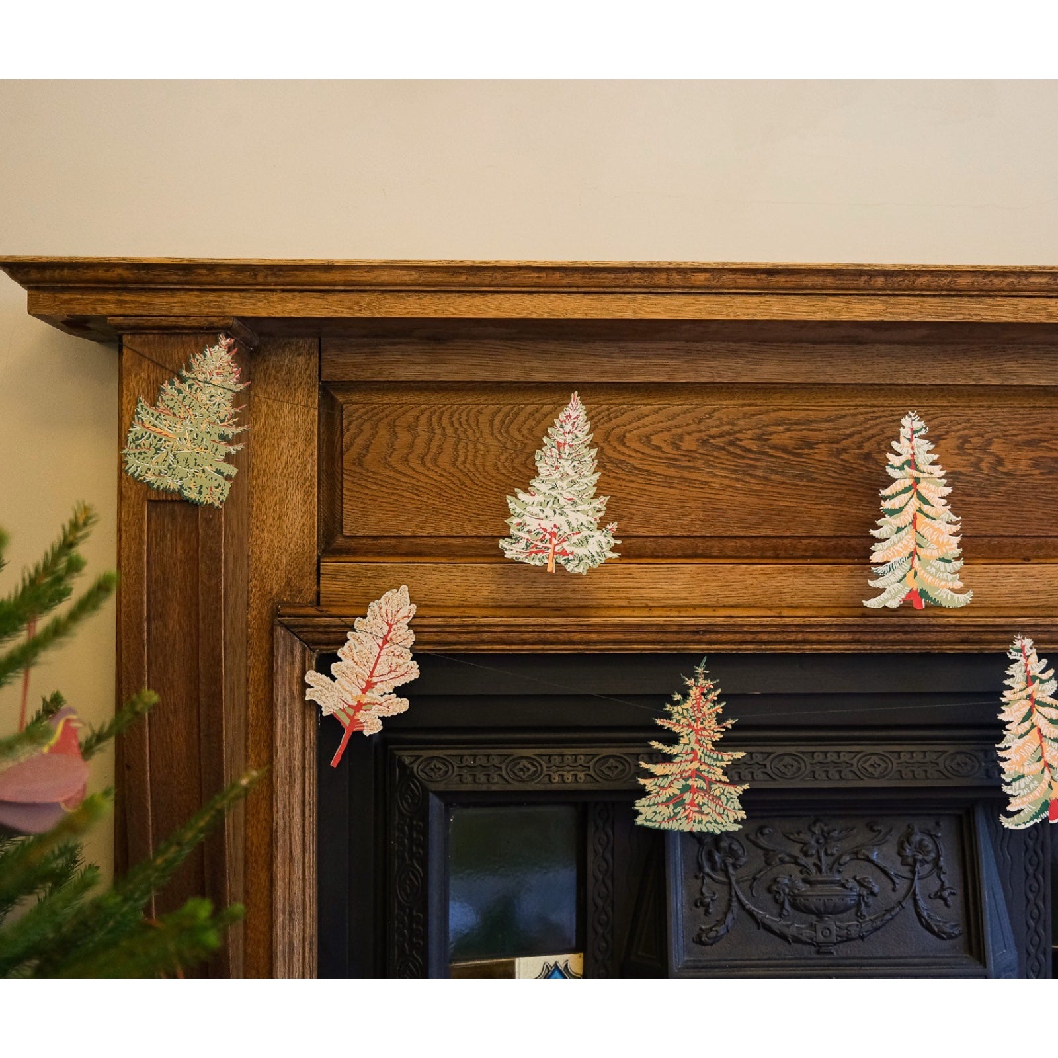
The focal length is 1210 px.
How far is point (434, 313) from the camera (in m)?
0.98
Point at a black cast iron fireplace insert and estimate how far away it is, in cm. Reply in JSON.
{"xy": [645, 902], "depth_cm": 108.9}
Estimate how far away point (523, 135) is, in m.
1.06
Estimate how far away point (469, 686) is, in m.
1.04
